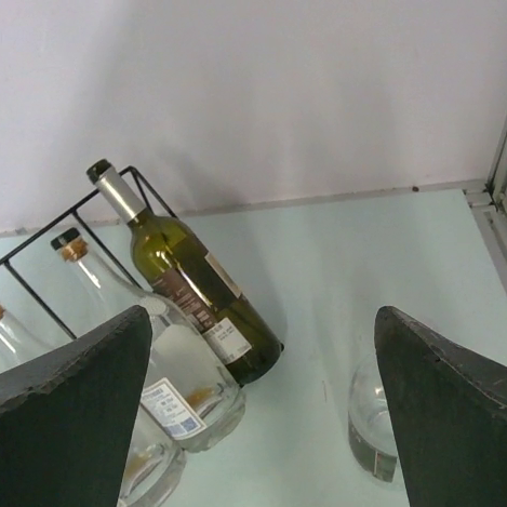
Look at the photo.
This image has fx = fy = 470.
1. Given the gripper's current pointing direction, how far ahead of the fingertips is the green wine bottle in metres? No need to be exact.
0.23 m
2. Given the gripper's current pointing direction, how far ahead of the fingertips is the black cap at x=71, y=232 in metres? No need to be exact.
0.21 m
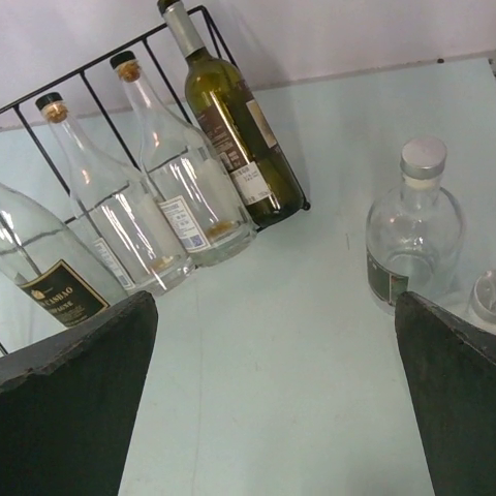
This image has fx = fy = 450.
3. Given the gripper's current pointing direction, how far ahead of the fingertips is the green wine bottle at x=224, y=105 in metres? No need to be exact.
0.38 m
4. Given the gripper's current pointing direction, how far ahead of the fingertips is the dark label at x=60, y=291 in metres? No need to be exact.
0.18 m
